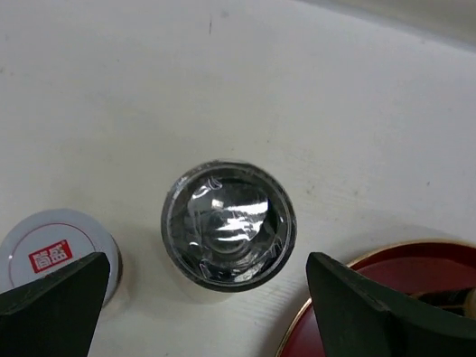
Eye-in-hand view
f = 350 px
Distance the end effector must still advance to draw even with the tray near (441, 271)? No need to be exact. Say it as you would aloud. seventy-seven millimetres
how far is the silver-lidded shaker near (229, 226) off the gripper centerline, left or right? No need to be exact. Say it as you would aloud. right ten millimetres
side-to-side offset of the tray near (441, 271) from fingertips
No need to be exact. Say it as you would aloud. right one hundred ninety-nine millimetres
What's the approach-axis offset to the silver-lidded shaker near (229, 226) from the fingertips? No need to be exact. Say it as you would aloud. eighteen millimetres
